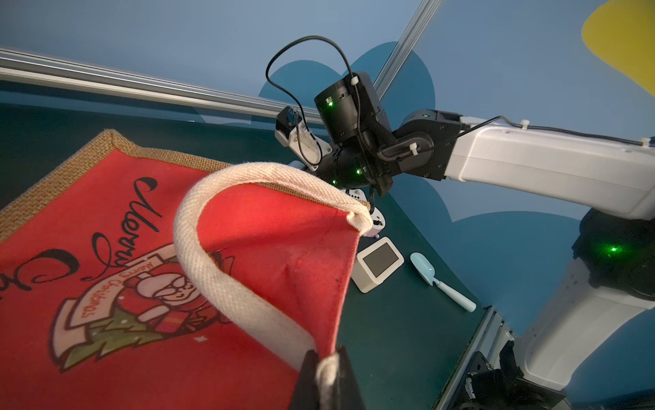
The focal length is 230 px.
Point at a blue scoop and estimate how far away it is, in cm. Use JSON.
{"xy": [424, 267], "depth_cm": 59.0}
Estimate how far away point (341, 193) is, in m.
0.161
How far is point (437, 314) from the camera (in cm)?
54.4
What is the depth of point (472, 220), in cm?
63.7
